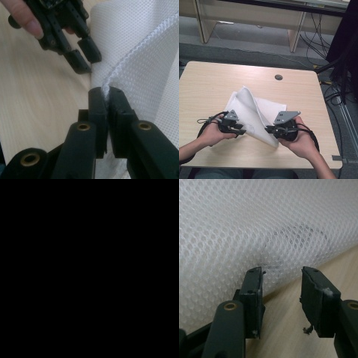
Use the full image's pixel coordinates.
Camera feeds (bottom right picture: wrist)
The spot at (x=224, y=196) sits 10.4 cm from the camera.
The spot at (x=195, y=334) sits 6.1 cm from the camera.
The spot at (x=183, y=255) sits 8.5 cm from the camera.
The spot at (x=341, y=219) sits 12.6 cm from the camera.
The spot at (x=312, y=339) sits 11.2 cm from the camera.
The spot at (x=241, y=303) sits 6.9 cm from the camera.
The spot at (x=197, y=307) has a depth from the camera of 8.6 cm.
